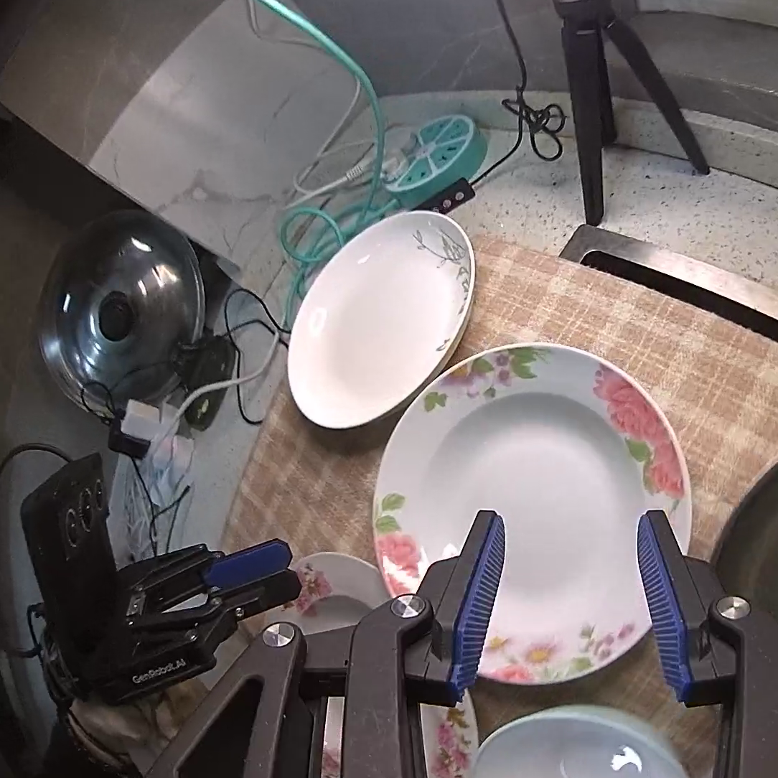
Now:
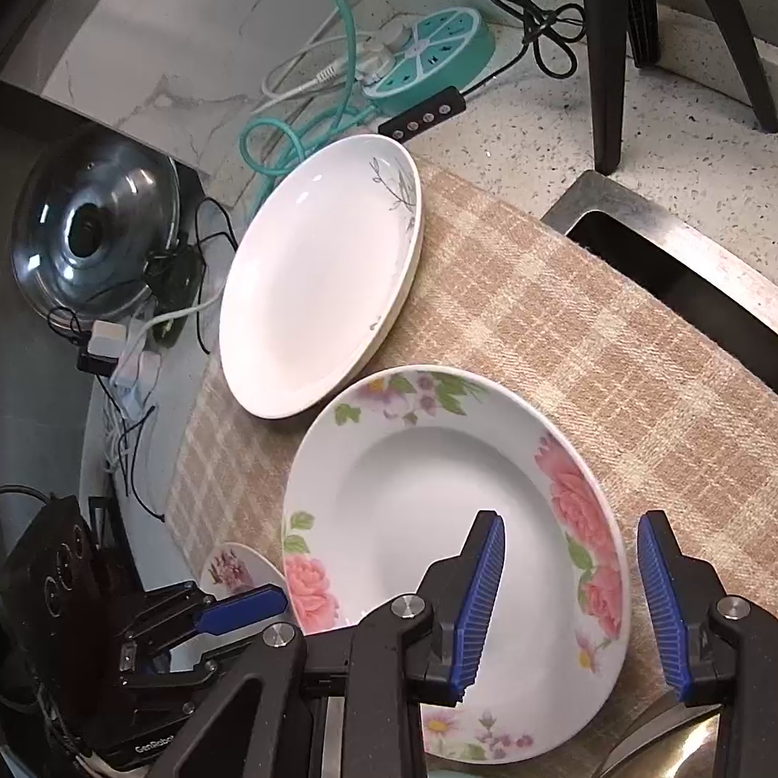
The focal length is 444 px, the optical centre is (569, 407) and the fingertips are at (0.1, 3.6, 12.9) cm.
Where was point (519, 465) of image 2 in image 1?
[582, 401]
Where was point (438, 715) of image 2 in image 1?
[539, 645]
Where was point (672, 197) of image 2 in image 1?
[645, 232]
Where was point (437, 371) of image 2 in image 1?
[512, 348]
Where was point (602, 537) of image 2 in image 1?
[654, 424]
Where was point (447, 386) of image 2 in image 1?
[520, 357]
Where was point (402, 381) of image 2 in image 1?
[482, 363]
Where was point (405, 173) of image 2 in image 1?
[449, 237]
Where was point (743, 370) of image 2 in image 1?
[719, 317]
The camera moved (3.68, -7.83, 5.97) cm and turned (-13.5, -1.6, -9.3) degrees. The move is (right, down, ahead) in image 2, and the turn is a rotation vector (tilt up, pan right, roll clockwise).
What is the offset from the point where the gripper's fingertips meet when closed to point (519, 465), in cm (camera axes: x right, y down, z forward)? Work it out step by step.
Match in image 1: (582, 401)
Lens distortion: small
Without the rotation = (582, 401) rotated by (13.5, 1.6, 9.3) degrees = (605, 298)
Shift in y = 298 - 465 = -167 px
Pixels from centre = 298 - 407 = -109 px
Depth = (focal length * move down - pixels from centre * move ahead) / shift = (444 * (-7.83) - (-109) * 5.97) / (-167) = (-3476.52 - (-650.73)) / (-167) = -2825.79 / (-167) = 16.9 cm
Right of the camera = (x - centre x) * depth / focal length = (519 - 569) * 16.9 / 444 = -1.9 cm
Down from the camera = (y - centre y) * depth / focal length = (465 - 407) * 16.9 / 444 = 2.2 cm
From the fingertips = (right, down, depth) - fingertips = (-1.9, 2.2, 16.9) - (0.1, 3.6, 12.9) = (-2.0, -1.4, 4.0) cm
Would the fingertips close on that exact spot? no
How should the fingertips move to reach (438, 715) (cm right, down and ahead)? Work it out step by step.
Match in image 1: (539, 645)
Lens distortion: too large to triangulate
Estimated depth ≈ 16.6 cm
Right of the camera ≈ -6.2 cm
Down from the camera ≈ 14.6 cm
From the fingertips = (right, down, depth) - fingertips = (-6.2, 14.6, 16.6) - (0.1, 3.6, 12.9) = (-6.3, 11.0, 3.7) cm
Would the fingertips close on that exact spot? no
